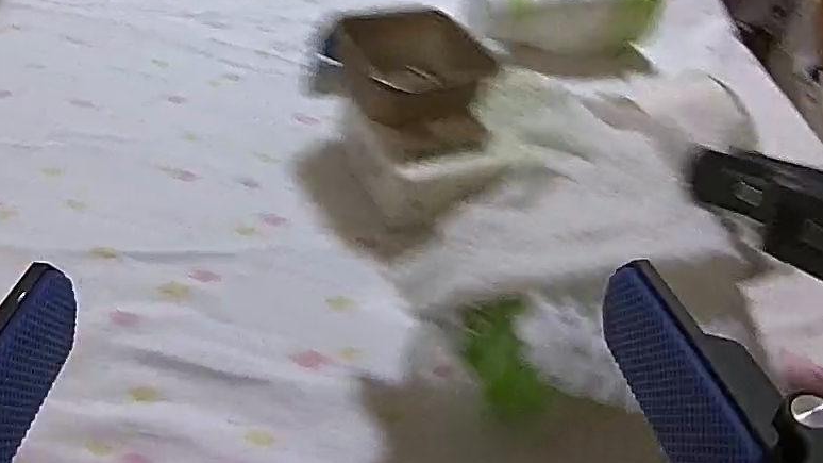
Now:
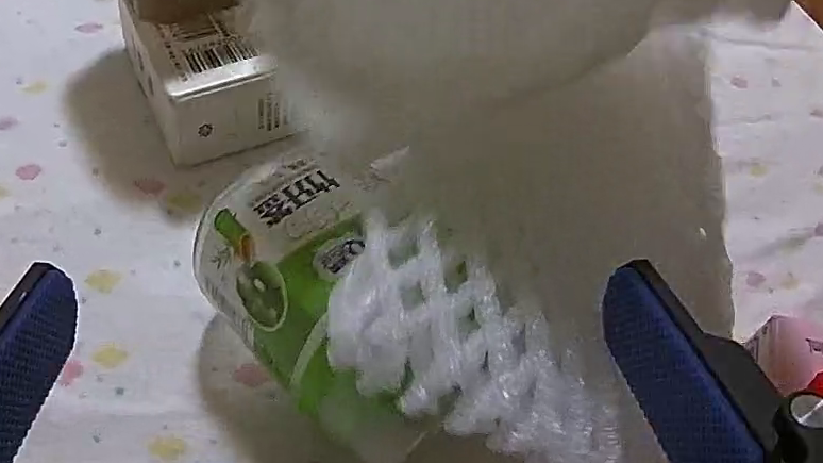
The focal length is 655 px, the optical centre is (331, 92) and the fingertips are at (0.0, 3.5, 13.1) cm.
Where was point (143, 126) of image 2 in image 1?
[361, 198]
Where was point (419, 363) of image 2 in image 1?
[580, 362]
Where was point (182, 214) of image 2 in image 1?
[393, 263]
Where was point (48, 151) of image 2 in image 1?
[286, 207]
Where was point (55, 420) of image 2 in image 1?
[304, 394]
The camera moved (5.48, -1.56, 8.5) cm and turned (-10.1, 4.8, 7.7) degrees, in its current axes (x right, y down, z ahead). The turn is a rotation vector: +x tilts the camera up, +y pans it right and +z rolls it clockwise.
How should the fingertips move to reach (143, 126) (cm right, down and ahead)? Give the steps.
Match in image 1: (361, 198)
Lens distortion: small
Corrected for the turn = (361, 198) rotated by (10.1, -4.8, -7.7) degrees = (312, 81)
Parallax in x = 312 − 143 = 169 px
Pixels from centre = 312 − 331 = -19 px
Depth = (focal length × move right − pixels from centre × move ahead) ÷ parallax = (655 × 5.48 − (-19) × 8.5) ÷ 169 = (3589.4 − (-161.5)) ÷ 169 = 3750.9 ÷ 169 = 22.2 cm
Right of the camera ≈ -6.6 cm
Down from the camera ≈ 1.2 cm
Offset = (right, down, depth) − fingertips = (-6.6, 1.2, 22.2) − (0.0, 3.5, 13.1) = (-6.6, -2.3, 9.1) cm
Would the fingertips close on that exact spot? no
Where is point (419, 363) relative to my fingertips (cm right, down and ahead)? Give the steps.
Match in image 1: (580, 362)
Lens distortion: too large to triangulate
Depth by eye ≈ 11.3 cm
Right of the camera ≈ 1.6 cm
Down from the camera ≈ 5.0 cm
Offset = (right, down, depth) − fingertips = (1.6, 5.0, 11.3) − (0.0, 3.5, 13.1) = (1.6, 1.5, -1.8) cm
Would the fingertips close on that exact spot? yes
